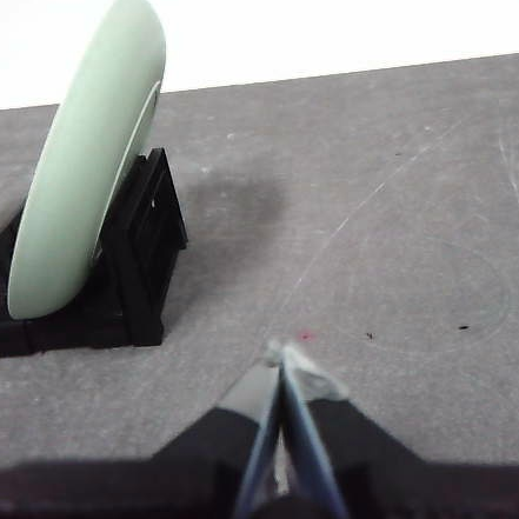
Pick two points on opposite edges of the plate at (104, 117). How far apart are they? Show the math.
True size ≈ 17.4 cm
Edge pixels: (19, 317), (151, 8)
Apparent size = √((151 - 19)² + (317 - 8)²) = 336 px
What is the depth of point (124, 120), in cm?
24.7
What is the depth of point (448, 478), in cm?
5.6
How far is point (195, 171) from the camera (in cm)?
51.5
